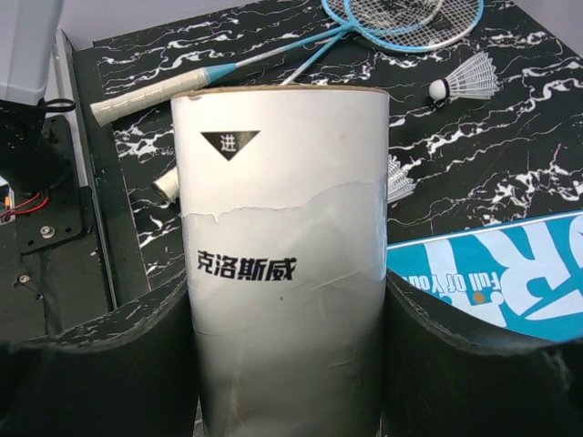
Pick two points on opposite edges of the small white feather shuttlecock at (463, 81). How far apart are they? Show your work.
Physical size ≈ 4.9 cm
Opposite edges: (455, 69), (474, 98)
Size in pixels = √((474 - 455)² + (98 - 69)²) = 35 px
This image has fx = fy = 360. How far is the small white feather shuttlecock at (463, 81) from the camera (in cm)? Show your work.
Depth = focal length · physical size / size in pixels = 360 · 4.9 / 35 = 50.4 cm
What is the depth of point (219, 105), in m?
0.071
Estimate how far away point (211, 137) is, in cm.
7.4
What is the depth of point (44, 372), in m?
0.048
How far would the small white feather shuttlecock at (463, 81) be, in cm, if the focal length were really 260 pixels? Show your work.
Depth = focal length · physical size / size in pixels = 260 · 4.9 / 35 = 36.4 cm
